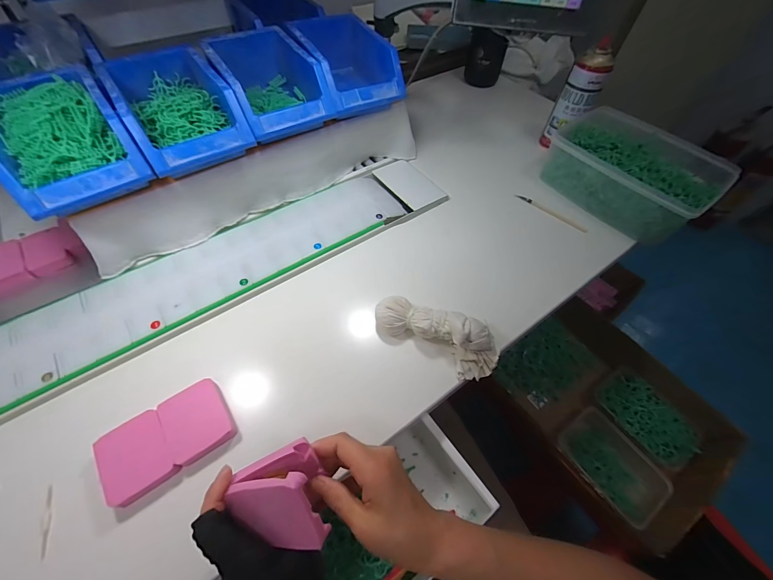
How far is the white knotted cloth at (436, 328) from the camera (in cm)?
40.3
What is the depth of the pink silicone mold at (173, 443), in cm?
33.8
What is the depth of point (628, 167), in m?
0.533
